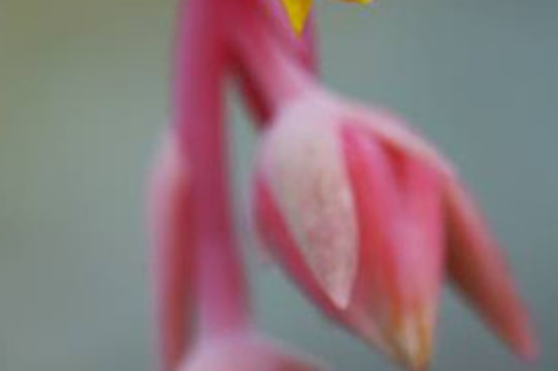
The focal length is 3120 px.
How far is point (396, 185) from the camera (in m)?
0.134
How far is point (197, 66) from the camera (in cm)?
14.1
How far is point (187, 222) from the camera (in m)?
0.145
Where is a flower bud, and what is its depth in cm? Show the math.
Location: (378, 228)
Opposite edges: (271, 121), (530, 355)
Span in the image = √((530 - 271)² + (355 - 121)²) = 349 px
Physical span ≈ 1.5 cm
Distance = focal length × physical span / span in the image = 3120 × 1.5 / 349 = 13.4 cm
